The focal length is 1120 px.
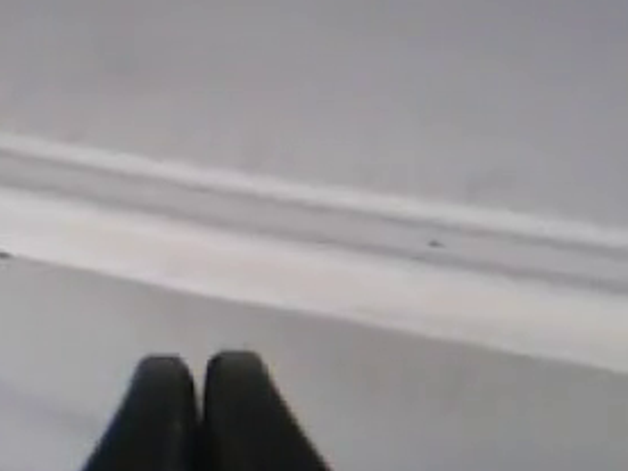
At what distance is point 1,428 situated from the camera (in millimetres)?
223

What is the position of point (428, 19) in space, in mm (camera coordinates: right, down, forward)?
(19, -36, 187)

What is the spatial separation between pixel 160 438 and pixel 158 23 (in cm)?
11.2

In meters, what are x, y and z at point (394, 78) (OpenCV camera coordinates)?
(0.013, -0.025, 0.177)

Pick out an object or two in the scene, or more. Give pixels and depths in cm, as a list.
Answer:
- white plastic container [435,69]: 17.7 cm

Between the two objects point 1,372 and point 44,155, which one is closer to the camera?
point 44,155

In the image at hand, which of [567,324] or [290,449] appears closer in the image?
[290,449]

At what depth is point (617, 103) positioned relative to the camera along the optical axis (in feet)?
0.550

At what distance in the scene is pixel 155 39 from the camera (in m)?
0.190

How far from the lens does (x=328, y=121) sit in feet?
0.559

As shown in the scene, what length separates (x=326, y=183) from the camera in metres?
0.161

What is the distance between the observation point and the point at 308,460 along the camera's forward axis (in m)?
0.095

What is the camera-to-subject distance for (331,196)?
0.159 m

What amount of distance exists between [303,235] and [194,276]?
1.7 cm

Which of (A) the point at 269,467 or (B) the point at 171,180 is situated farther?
(B) the point at 171,180

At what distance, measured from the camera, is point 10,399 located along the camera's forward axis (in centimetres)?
22.7

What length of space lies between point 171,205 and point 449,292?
0.136ft
